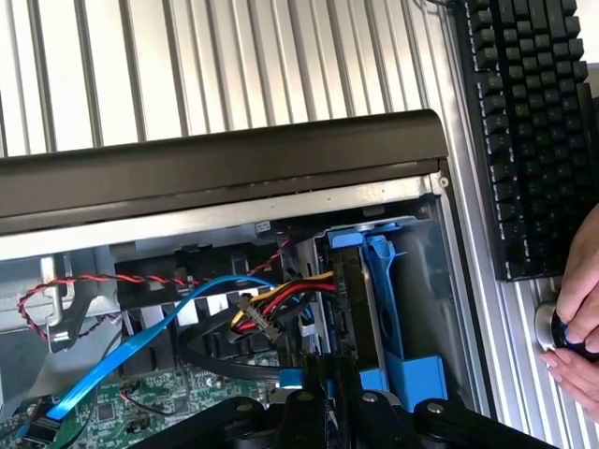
measured depth of point x=192, y=202 (centimeters):
17.1
direct distance point x=431, y=374–point x=362, y=213 (centimeters):
9.2
estimated depth of point x=62, y=241 (centimeters):
16.2
